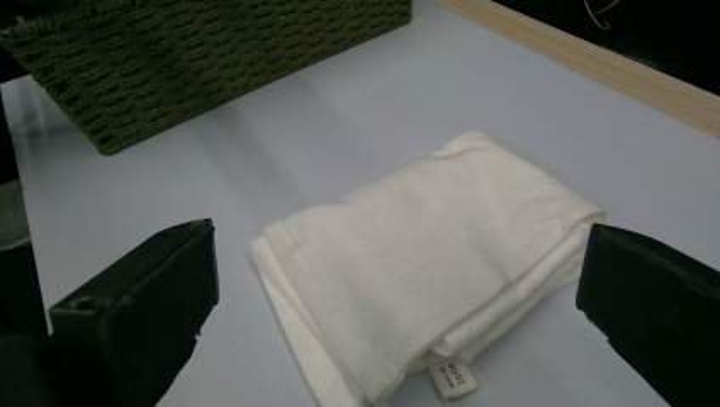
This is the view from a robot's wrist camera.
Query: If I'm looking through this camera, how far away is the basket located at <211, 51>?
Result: About 0.344 m from the camera.
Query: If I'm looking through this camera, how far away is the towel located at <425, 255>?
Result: About 0.235 m from the camera.
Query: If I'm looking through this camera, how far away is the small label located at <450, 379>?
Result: About 0.209 m from the camera.
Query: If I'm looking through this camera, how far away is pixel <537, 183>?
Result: About 0.252 m from the camera.
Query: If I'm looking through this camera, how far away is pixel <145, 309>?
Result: About 0.062 m from the camera.
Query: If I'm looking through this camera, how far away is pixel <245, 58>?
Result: About 0.368 m from the camera.
